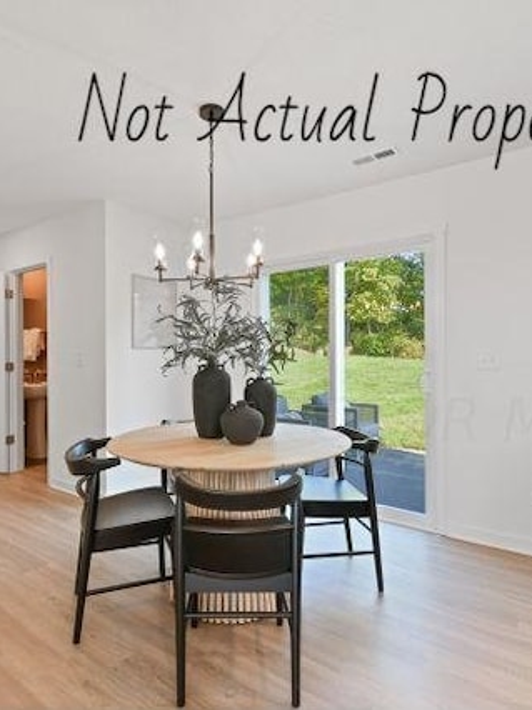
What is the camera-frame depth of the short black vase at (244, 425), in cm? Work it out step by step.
Edge pixels: (242, 400), (242, 445)
True span across the line of sight ≈ 19.5 cm
Apparent span = 445 - 400 = 45 px
Focal length ≈ 500 px
Depth = focal length * true span / apparent span = 500 * 19.5 / 45 = 216.7 cm
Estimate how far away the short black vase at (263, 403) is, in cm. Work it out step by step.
Edge pixels: (262, 376), (262, 436)
True span across the line of sight ≈ 28.6 cm
Apparent span = 436 - 376 = 60 px
Depth = focal length * true span / apparent span = 500 * 28.6 / 60 = 238.3 cm
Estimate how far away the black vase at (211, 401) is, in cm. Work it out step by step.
Edge pixels: (211, 363), (211, 439)
True span across the line of sight ≈ 35.1 cm
Apparent span = 439 - 363 = 76 px
Depth = focal length * true span / apparent span = 500 * 35.1 / 76 = 230.9 cm
